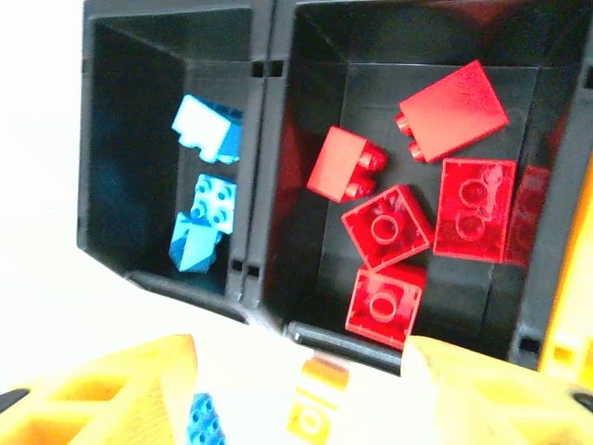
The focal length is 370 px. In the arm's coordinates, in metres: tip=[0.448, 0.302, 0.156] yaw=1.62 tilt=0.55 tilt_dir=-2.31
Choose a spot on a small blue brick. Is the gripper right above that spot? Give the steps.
Small blue brick: pixel (213, 208)
Going straight down, the gripper lands at: (374, 275)
Offset right in the picture ≈ -0.112 m
Offset up in the picture ≈ 0.030 m
Picture right, in the arm's axes = (cos(yaw), sin(yaw)) = (cos(1.62), sin(1.62)) = (-0.049, 0.999)
Picture up, in the arm's axes = (-sin(yaw), cos(yaw)) = (-0.999, -0.049)
Move = offset right * picture right + offset up * picture up = -0.112 * (-0.049, 0.999) + 0.030 * (-0.999, -0.049) = (-0.024, -0.113) m
Goal = tip + move = (0.448, 0.302) + (-0.024, -0.113) = (0.424, 0.189) m
Length of the move = sqrt((-0.024)^2 + (-0.113)^2) = 0.116 m
Lined up (within 0.02 m)? 0.116 >= 0.02, so no
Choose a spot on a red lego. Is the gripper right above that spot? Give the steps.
Red lego: pixel (456, 111)
Going straight down, the gripper lands at: (374, 275)
Offset right in the picture ≈ 0.034 m
Offset up in the picture ≈ 0.078 m
Picture right, in the arm's axes = (cos(yaw), sin(yaw)) = (cos(1.62), sin(1.62)) = (-0.049, 0.999)
Picture up, in the arm's axes = (-sin(yaw), cos(yaw)) = (-0.999, -0.049)
Move = offset right * picture right + offset up * picture up = 0.034 * (-0.049, 0.999) + 0.078 * (-0.999, -0.049) = (-0.080, 0.030) m
Goal = tip + move = (0.448, 0.302) + (-0.080, 0.030) = (0.368, 0.332) m
Length of the move = sqrt((-0.080)^2 + 0.030^2) = 0.085 m
Lined up (within 0.02 m)? 0.085 >= 0.02, so no
